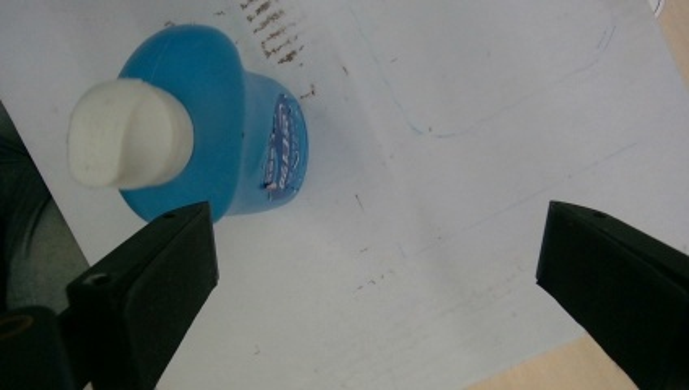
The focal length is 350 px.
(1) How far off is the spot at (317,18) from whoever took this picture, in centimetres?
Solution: Approximately 28.2 cm.
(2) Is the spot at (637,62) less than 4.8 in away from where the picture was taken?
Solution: No
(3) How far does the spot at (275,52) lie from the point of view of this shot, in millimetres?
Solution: About 286 mm from the camera.
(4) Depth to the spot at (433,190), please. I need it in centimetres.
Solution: That's 28.6 cm.
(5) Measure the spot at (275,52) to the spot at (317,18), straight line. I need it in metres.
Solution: Around 0.043 m.
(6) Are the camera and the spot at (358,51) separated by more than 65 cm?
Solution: No
